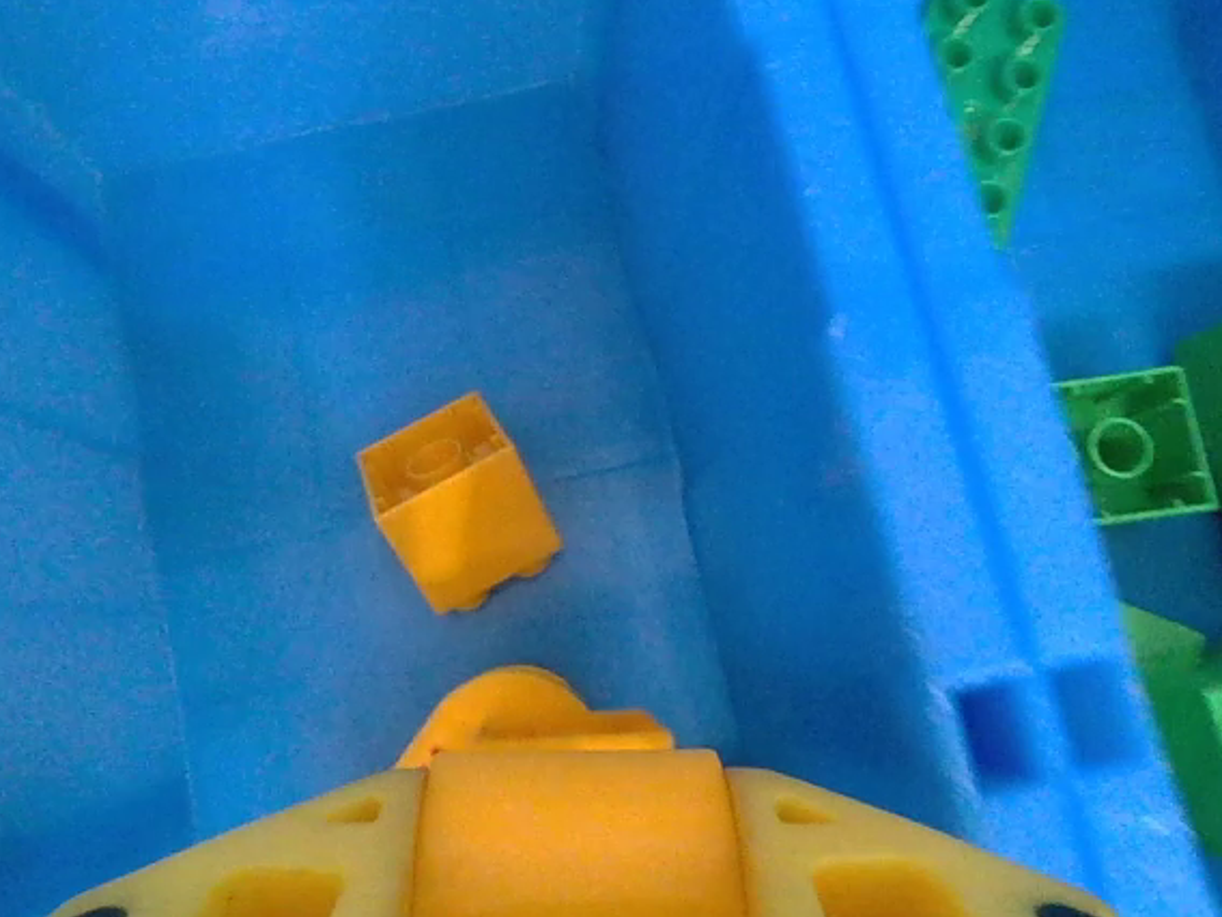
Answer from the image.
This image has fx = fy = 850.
1. Which of the two gets the smaller horizontal pixel coordinate, the yellow-orange lego at (461,515) or the green brick at (1132,422)?
the yellow-orange lego
2. Is it true that the green brick at (1132,422) is anywhere but the left half of the image?
yes
